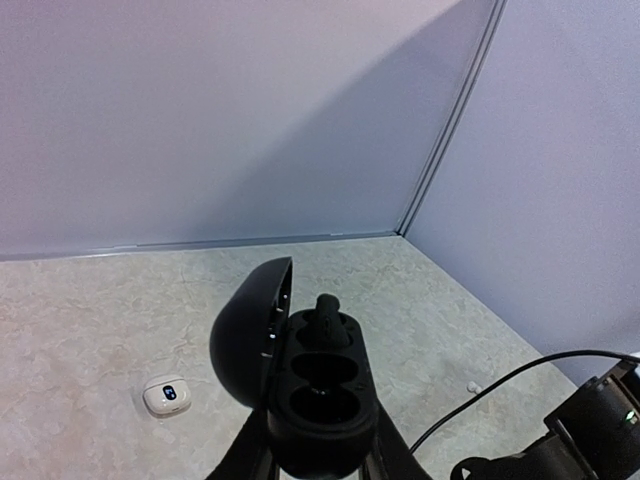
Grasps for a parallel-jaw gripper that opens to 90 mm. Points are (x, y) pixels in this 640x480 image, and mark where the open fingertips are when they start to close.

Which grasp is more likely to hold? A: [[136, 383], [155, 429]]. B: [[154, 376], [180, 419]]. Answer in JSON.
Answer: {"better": "B", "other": "slips"}

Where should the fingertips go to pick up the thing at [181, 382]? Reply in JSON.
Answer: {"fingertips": [[153, 372], [178, 425]]}

